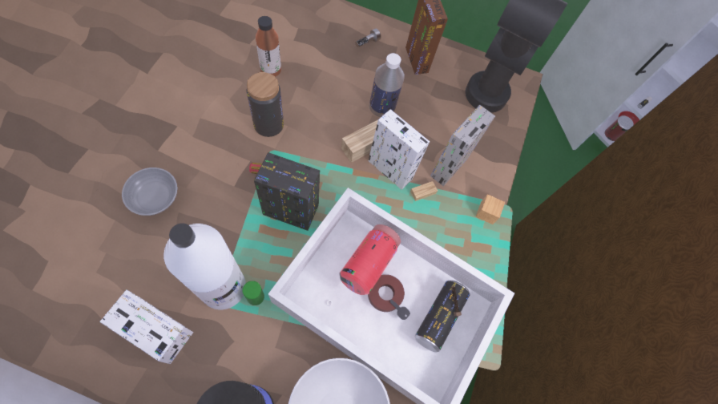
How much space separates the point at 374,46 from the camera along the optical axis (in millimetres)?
1161

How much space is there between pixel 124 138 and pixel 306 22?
53.1 cm

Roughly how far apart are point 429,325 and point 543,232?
0.904 m

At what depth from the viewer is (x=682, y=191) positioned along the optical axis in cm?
90.6

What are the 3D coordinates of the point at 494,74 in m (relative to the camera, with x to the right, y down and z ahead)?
(0.307, -0.289, 1.026)

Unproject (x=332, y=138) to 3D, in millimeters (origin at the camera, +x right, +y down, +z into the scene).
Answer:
(-60, -147, 1040)

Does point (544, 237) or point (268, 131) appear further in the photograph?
point (544, 237)

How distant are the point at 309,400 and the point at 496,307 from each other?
0.386 meters

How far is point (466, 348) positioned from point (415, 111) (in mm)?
552

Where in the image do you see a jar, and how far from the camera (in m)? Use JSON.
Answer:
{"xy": [265, 103], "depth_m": 0.906}

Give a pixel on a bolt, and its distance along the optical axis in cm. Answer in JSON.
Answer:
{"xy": [369, 38], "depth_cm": 114.3}

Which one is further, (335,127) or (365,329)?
(335,127)

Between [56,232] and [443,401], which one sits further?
[56,232]

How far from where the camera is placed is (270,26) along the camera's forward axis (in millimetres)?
964

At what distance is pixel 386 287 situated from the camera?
2.981 feet

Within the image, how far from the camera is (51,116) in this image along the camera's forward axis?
993mm

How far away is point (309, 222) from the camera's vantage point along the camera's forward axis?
923 millimetres

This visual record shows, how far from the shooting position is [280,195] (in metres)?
0.817

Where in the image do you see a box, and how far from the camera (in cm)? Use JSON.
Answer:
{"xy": [425, 34], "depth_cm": 102.1}

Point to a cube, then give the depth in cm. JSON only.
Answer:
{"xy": [490, 209], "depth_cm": 95.9}

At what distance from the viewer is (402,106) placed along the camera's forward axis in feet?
3.593
